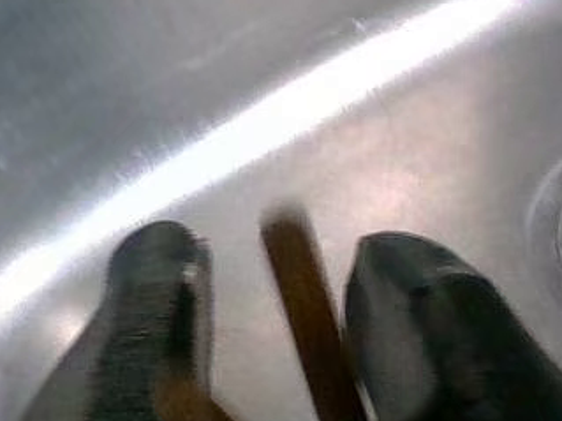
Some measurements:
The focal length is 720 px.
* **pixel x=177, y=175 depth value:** 0.375 meters
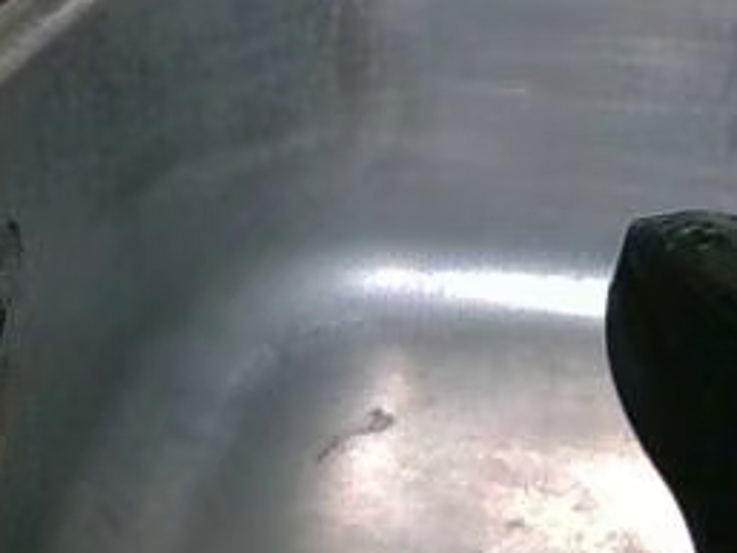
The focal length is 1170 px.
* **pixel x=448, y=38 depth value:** 0.450 meters
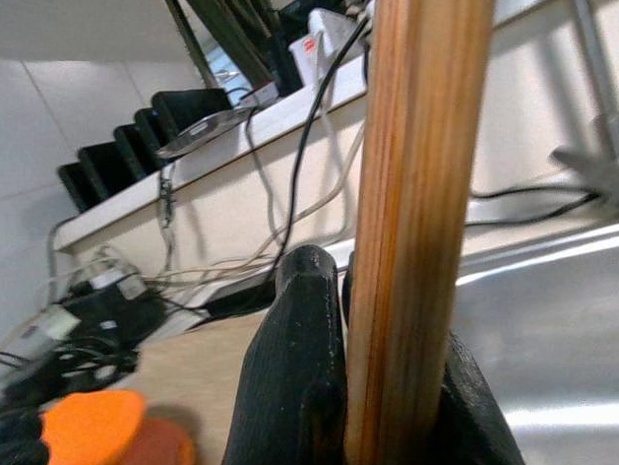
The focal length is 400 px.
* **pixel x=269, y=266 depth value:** 0.584 meters
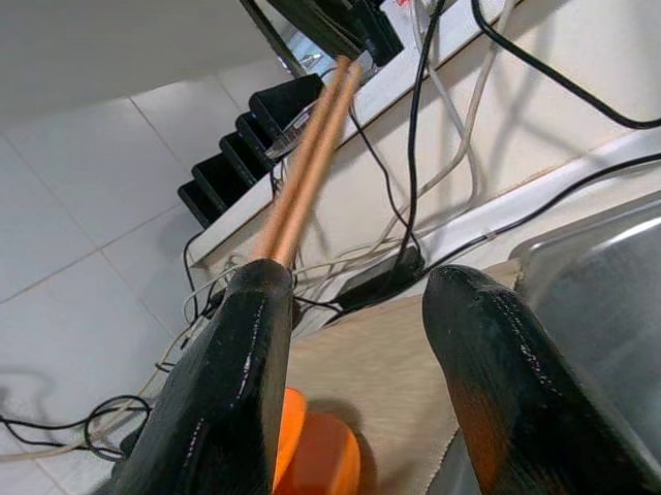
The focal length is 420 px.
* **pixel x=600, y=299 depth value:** 0.345 meters
